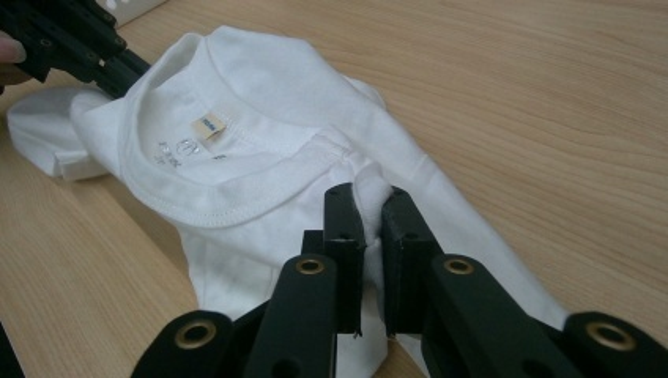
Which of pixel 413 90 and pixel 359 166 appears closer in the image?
pixel 359 166

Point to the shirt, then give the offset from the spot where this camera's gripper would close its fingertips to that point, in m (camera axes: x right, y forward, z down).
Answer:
(260,103), offset (-0.046, 0.063, -0.050)

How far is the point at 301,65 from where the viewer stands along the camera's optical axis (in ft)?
0.593

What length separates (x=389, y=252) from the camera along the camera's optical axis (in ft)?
0.270

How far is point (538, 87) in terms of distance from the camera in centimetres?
20.7

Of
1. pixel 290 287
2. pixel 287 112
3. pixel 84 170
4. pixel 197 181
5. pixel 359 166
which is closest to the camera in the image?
pixel 290 287

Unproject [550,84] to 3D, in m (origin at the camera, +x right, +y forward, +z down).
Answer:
(0.132, 0.207, -0.064)

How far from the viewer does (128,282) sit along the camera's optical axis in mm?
170

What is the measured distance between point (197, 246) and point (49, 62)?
158 millimetres

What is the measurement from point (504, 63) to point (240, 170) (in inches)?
7.35

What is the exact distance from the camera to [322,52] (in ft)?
0.871

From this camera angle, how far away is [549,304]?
110 mm

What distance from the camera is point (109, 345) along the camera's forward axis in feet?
0.497

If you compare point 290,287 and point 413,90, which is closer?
point 290,287

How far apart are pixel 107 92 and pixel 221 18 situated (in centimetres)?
15.1

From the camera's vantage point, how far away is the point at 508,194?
16.6cm

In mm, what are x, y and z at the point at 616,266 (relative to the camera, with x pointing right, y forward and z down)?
(115, 138, 32)

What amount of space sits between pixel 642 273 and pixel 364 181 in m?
0.121
